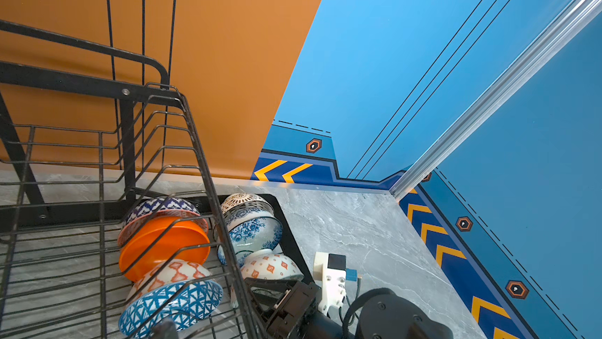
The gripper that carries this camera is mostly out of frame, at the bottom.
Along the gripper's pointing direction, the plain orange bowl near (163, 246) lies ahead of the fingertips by 7.3 inches.
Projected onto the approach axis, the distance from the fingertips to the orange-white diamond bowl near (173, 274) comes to 5.8 inches.
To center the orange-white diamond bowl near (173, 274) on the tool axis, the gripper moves 5.3 inches to the left and 4.1 inches down.
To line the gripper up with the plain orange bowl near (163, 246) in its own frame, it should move 6.4 inches to the left and 3.8 inches down.
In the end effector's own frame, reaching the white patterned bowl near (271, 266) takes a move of 1.1 inches to the left, 5.7 inches down and 8.2 inches forward.
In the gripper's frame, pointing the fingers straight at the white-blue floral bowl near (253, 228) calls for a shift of 2.8 inches to the left and 6.2 inches down.
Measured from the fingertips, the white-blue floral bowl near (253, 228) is 14.4 inches away.
